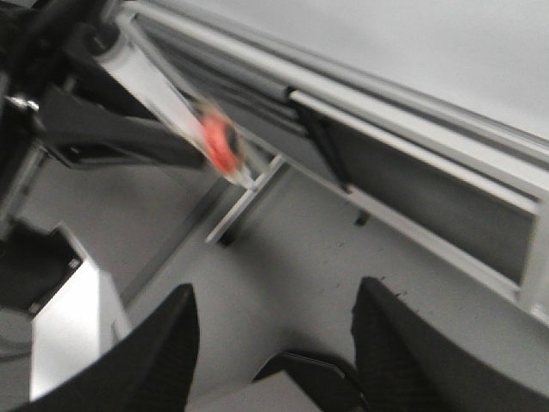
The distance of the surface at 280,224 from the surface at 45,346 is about 0.9 m.
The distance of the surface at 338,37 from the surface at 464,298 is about 0.9 m.
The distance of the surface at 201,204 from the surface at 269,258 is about 0.3 m.
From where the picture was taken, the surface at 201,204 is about 1.4 m away.
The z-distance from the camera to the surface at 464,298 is 1.0 m.
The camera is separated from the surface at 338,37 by 0.3 m.
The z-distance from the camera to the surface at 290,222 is 1.3 m.
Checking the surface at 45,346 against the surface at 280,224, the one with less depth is the surface at 45,346.
